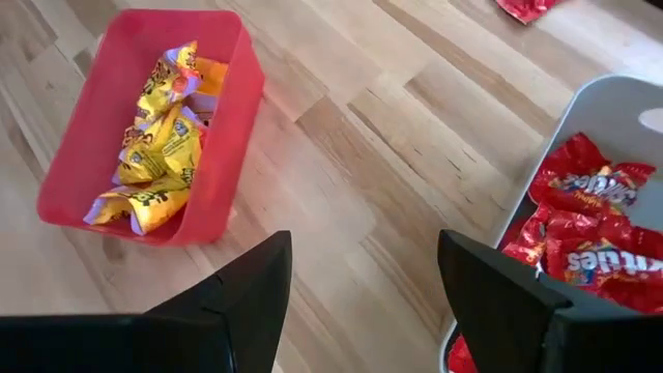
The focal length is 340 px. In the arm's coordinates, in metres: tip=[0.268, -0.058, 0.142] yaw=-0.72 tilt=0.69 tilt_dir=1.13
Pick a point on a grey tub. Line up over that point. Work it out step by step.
Grey tub: at (611, 114)
Spot straight below the gripper: (397, 269)
Offset right in the picture ≈ 0.137 m
Offset up in the picture ≈ 0.087 m
Picture right, in the arm's axes = (cos(yaw), sin(yaw)) = (cos(-0.72), sin(-0.72)) = (0.752, -0.659)
Picture up, in the arm's axes = (-sin(yaw), cos(yaw)) = (0.659, 0.752)
Move = offset right × picture right + offset up × picture up = 0.137 × (0.752, -0.659) + 0.087 × (0.659, 0.752) = (0.160, -0.025) m
Goal = tip + move = (0.268, -0.058) + (0.160, -0.025) = (0.428, -0.083) m
Length of the move = √(0.160² + (-0.025)²) = 0.162 m
Lined up before the move (within 0.02 m)? 0.162 ≥ 0.02, so no
